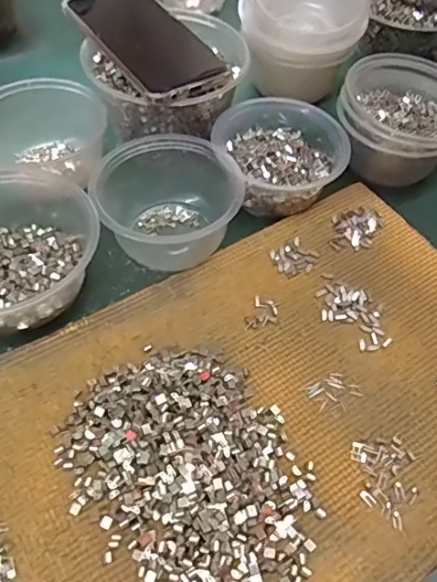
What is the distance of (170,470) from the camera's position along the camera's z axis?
1.058 ft

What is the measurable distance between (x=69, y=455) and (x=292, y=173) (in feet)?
0.91

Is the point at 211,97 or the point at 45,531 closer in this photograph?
the point at 45,531

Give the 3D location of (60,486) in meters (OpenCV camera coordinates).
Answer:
(-0.095, 0.118, 0.322)

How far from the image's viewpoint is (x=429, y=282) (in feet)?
1.40

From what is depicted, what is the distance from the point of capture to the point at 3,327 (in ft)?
1.21

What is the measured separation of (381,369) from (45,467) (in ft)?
0.77

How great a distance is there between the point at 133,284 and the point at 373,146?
0.23m

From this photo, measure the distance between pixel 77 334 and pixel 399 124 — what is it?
32.3cm

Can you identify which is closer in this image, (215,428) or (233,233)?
(215,428)

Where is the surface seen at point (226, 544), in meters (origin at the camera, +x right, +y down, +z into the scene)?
(0.004, 0.144, 0.300)

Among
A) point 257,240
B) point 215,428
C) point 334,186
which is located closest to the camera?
point 215,428

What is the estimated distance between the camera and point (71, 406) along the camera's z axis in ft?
1.17

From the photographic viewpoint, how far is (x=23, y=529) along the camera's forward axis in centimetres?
30.7

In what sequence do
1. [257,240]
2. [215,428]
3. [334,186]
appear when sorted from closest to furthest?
[215,428] < [257,240] < [334,186]

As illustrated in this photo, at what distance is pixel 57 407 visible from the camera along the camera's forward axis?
0.36 m

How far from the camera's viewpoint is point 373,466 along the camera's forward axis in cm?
33.3

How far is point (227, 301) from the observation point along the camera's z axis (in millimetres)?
413

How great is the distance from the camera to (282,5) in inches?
22.42

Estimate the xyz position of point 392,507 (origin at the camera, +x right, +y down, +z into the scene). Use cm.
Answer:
(10.5, 13.1, 31.8)

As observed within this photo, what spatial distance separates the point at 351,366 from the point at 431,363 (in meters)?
0.06

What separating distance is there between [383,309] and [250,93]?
0.977 ft

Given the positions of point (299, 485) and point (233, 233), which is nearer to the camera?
point (299, 485)
